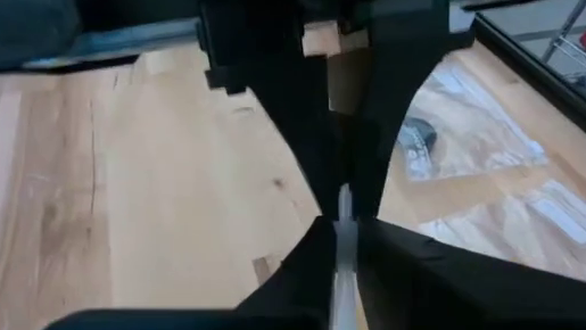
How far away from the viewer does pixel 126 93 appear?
0.36 m

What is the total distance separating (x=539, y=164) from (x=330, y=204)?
0.30 meters

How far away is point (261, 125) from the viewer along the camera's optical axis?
0.34 m

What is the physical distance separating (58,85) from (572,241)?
0.47 metres

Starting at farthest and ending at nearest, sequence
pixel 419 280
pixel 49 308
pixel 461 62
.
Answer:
pixel 461 62, pixel 49 308, pixel 419 280

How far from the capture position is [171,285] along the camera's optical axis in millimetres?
239

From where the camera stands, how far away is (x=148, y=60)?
1.310ft

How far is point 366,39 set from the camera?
97mm

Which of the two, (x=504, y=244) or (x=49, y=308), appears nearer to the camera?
(x=49, y=308)

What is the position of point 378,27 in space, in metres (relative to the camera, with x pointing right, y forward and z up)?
(0.022, 0.095, 0.036)

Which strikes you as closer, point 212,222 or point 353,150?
point 353,150

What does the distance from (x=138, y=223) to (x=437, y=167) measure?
0.25 meters

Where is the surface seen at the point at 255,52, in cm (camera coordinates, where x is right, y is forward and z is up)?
(-0.9, 9.4, 2.9)

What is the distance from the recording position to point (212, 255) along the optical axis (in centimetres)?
25.4

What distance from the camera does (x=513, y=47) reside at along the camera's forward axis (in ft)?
1.42

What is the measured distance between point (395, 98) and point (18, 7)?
0.303ft

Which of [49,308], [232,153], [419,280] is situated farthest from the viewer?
[232,153]

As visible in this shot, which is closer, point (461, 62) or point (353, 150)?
point (353, 150)

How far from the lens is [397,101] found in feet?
0.35

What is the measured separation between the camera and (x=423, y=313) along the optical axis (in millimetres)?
62

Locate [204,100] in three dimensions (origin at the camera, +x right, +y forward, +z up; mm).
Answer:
(-86, 361, 62)

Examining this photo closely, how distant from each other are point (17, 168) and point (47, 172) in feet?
0.08

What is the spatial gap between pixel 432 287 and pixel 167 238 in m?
0.23
